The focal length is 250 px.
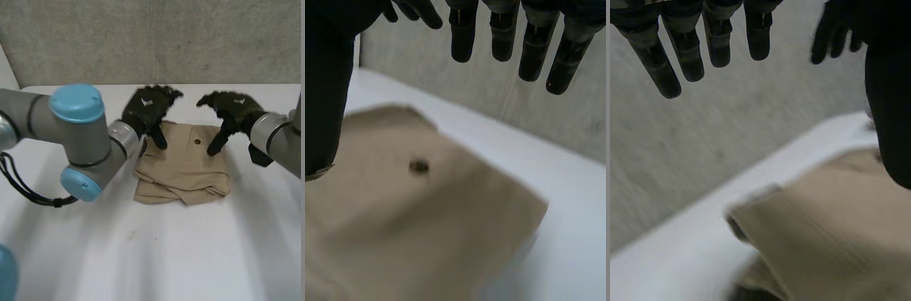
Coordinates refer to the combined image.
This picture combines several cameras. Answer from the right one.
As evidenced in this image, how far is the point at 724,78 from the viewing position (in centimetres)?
64.1

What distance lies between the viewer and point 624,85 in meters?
0.503

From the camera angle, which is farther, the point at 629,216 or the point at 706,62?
the point at 706,62

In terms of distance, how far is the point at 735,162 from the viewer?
64.6 cm

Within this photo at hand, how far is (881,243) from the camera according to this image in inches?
8.55

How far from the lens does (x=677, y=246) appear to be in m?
0.391

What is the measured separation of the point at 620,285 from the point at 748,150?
16.19 inches

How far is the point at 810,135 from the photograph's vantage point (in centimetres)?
74.2

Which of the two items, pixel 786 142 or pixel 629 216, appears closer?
pixel 629 216

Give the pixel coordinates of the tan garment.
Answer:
(847, 237)

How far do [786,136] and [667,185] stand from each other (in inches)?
14.72

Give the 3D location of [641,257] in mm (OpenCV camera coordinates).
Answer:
(-198, 178, 408)

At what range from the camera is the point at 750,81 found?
2.254ft

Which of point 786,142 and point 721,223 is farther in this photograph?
point 786,142

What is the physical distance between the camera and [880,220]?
9.63 inches

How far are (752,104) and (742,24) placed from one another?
22.2cm

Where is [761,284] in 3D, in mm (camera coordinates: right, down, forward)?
(1, 127, 230)

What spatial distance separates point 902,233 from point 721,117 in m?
0.496
